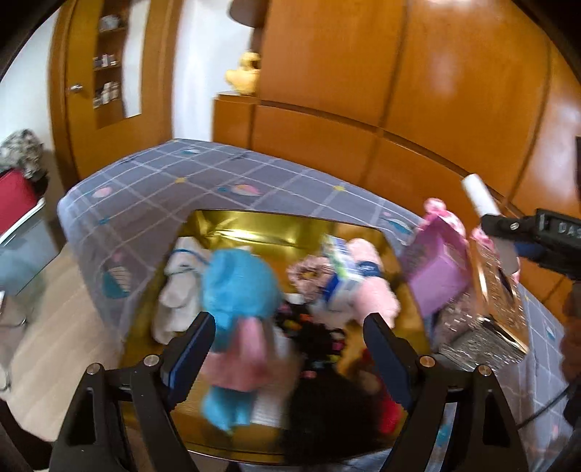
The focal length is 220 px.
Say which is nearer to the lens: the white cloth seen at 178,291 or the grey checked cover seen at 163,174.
the white cloth
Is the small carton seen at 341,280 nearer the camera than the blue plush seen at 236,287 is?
nope
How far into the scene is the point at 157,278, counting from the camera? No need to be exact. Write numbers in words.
twenty centimetres
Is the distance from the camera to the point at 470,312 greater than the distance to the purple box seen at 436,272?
nope
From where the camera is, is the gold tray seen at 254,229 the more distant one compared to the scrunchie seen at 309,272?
yep
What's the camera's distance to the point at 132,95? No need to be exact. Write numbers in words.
one hundred centimetres
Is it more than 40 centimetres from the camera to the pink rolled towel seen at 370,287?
nope
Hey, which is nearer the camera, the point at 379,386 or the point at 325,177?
the point at 379,386
